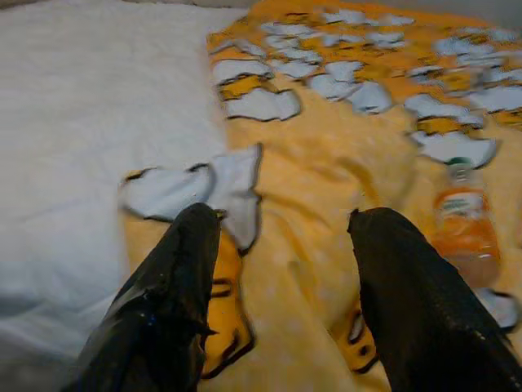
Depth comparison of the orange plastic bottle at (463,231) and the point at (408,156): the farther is the point at (408,156).
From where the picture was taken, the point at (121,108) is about 21.2 inches away.
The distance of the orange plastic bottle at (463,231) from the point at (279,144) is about 8.2 inches.
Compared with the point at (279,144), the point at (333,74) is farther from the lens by 11.4 inches.
